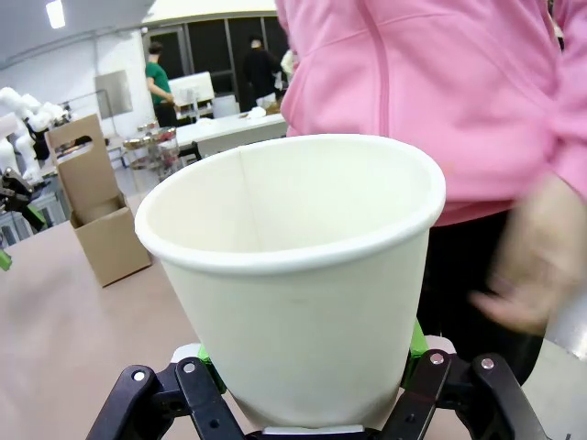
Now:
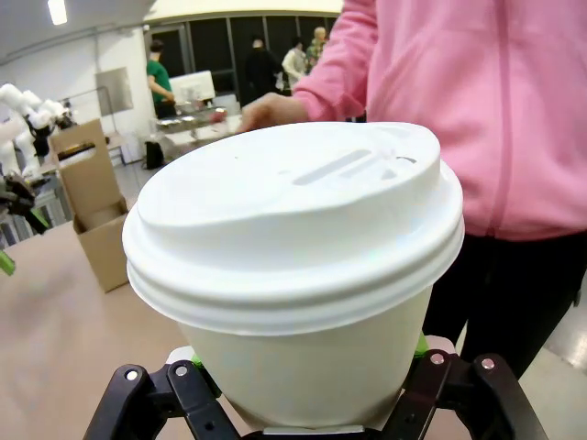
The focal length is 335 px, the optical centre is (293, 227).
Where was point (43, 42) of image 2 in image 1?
[42, 46]
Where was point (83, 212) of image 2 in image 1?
[81, 207]
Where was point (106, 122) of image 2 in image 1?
[106, 125]
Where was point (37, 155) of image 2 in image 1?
[37, 158]
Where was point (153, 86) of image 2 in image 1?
[152, 88]
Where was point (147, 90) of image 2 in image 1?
[146, 92]
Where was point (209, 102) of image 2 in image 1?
[208, 103]
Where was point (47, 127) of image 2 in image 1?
[46, 130]
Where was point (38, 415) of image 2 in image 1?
[34, 411]
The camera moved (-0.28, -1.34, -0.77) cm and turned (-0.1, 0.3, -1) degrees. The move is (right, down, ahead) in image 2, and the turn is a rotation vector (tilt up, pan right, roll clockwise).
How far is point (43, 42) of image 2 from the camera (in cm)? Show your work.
Match in image 1: (42, 46)
Lens distortion: too large to triangulate
Depth ≈ 392.2 cm
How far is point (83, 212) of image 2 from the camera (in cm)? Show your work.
Match in image 1: (81, 207)
Lens distortion: too large to triangulate
Depth ≈ 44.9 cm
